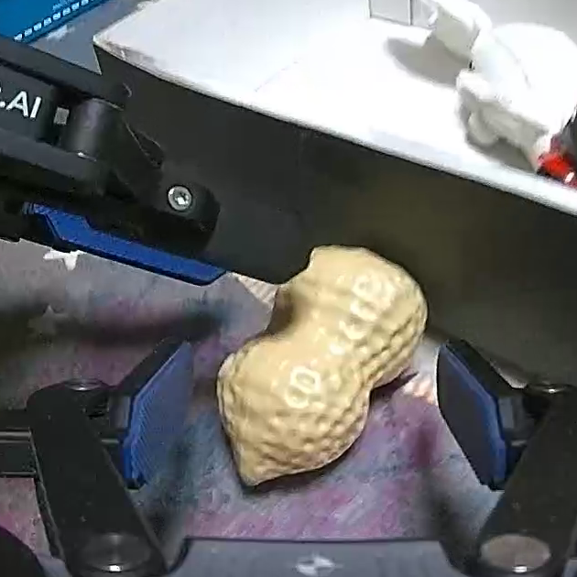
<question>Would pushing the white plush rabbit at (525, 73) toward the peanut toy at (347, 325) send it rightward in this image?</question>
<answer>no</answer>
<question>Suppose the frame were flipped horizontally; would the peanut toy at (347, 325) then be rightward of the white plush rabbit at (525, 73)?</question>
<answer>yes</answer>
